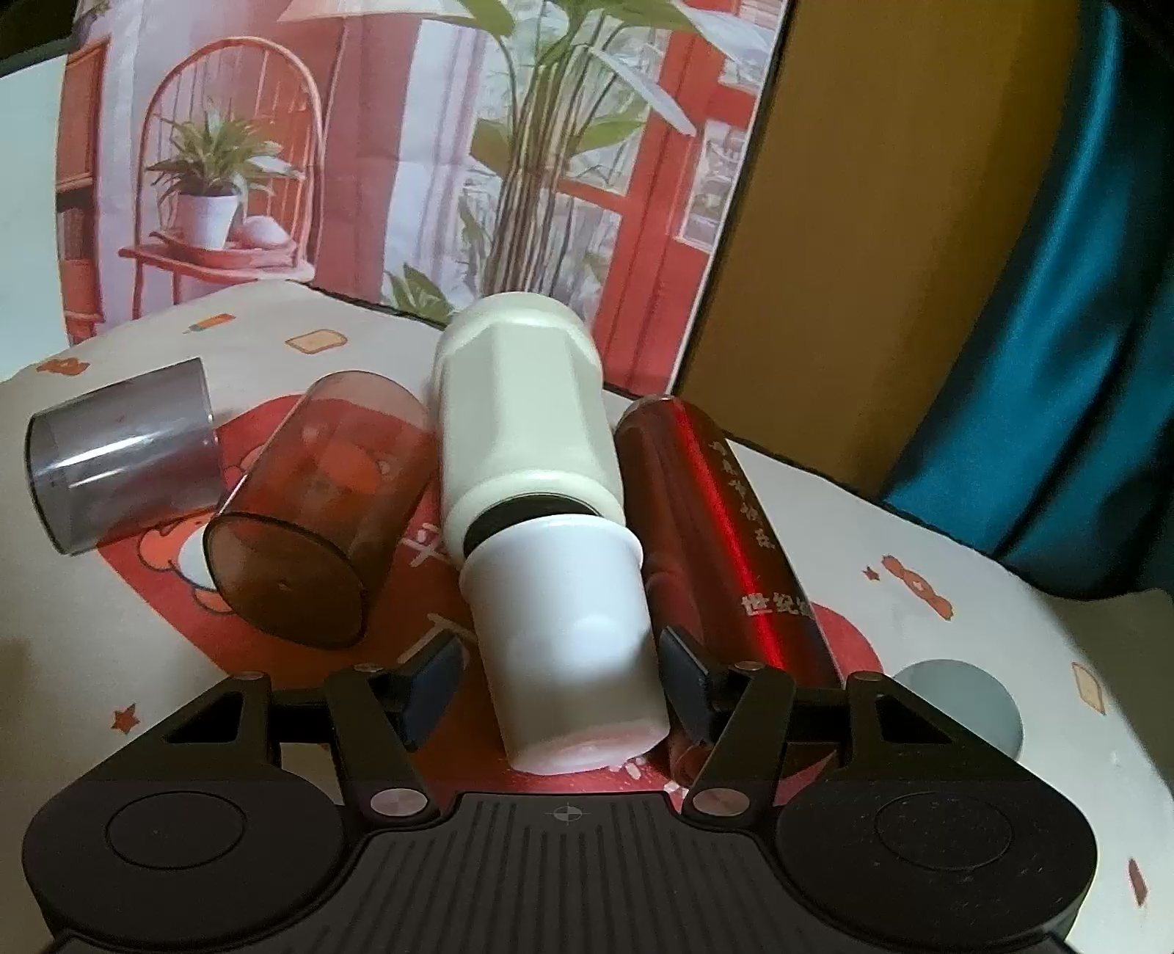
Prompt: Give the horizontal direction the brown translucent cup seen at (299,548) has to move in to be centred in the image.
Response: right

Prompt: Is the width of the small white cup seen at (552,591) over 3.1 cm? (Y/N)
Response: Y

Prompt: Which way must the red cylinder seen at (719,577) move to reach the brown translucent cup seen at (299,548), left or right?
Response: left

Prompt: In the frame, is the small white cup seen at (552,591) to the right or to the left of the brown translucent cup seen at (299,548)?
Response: right

